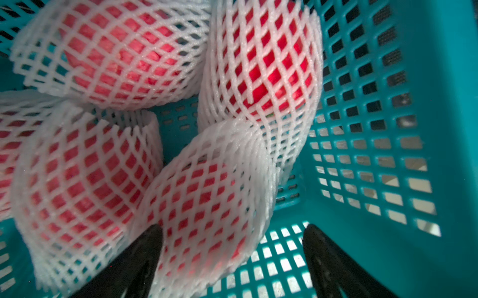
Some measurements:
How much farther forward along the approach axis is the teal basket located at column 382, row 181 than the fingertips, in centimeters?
1.9 centimeters
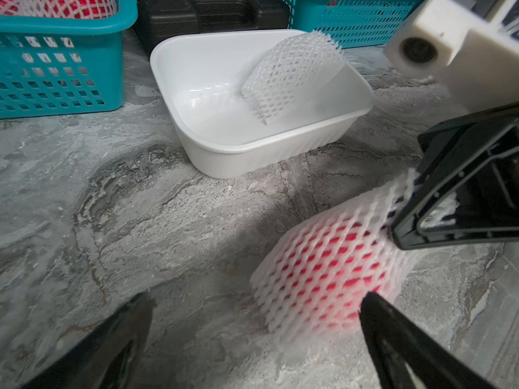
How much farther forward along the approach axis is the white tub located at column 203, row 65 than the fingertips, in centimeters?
24.1 centimeters
